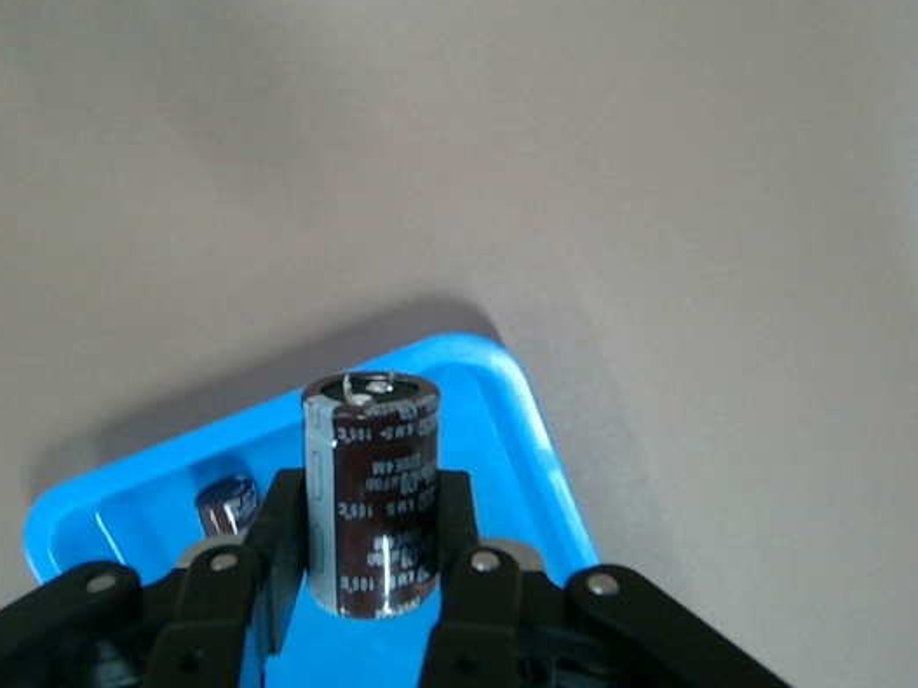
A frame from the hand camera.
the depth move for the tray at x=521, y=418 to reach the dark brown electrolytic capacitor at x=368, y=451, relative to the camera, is closer
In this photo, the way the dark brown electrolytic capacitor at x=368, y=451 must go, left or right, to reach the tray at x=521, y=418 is right.
